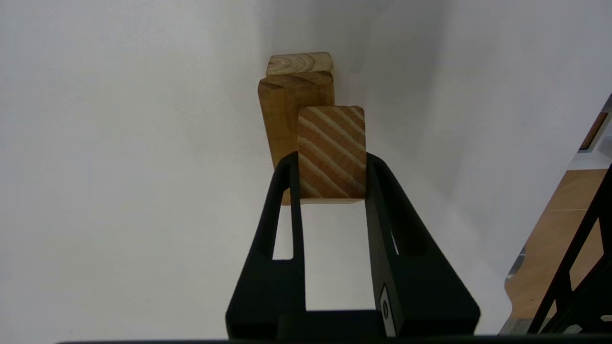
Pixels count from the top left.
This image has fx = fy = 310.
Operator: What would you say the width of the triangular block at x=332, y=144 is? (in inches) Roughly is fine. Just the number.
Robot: 1
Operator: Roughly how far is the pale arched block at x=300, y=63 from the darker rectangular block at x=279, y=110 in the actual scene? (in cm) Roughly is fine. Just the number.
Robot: 3
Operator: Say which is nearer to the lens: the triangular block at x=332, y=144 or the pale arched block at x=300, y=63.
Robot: triangular block
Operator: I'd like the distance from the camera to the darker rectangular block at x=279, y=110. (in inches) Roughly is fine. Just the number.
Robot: 5
